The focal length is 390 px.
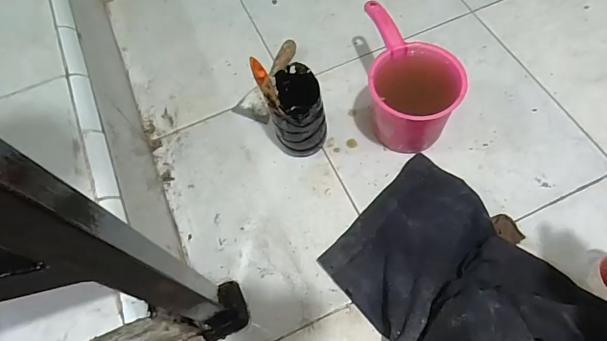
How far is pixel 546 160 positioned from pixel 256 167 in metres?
0.47

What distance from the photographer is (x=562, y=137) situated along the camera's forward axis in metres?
0.63

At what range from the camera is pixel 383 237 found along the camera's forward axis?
1.893ft

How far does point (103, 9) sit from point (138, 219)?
51.5 cm

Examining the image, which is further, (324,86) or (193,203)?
(324,86)

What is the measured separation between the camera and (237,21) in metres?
0.84

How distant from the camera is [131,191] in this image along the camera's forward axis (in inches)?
25.30

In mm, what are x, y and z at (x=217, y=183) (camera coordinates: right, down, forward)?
(-141, 22, 664)

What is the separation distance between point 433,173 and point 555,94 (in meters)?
0.29

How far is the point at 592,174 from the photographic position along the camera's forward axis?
0.59 m

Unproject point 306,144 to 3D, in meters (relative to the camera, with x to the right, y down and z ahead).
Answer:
(0.007, -0.042, 0.640)

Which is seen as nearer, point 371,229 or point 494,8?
point 371,229

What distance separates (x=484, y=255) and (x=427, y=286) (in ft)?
0.36

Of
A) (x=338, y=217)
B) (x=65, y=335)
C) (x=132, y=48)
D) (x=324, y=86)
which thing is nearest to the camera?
(x=65, y=335)

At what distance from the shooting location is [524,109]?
662 millimetres

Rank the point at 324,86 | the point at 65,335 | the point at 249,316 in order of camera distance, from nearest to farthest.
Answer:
the point at 65,335 < the point at 249,316 < the point at 324,86

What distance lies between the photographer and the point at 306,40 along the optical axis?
2.602ft

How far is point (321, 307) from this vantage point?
1.796 ft

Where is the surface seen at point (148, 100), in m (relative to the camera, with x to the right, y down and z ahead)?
(-0.289, -0.131, 0.765)

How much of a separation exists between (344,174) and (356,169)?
22 millimetres

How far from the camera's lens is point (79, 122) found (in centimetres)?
51.2

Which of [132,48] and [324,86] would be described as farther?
[132,48]

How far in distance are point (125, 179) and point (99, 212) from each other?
0.40 metres
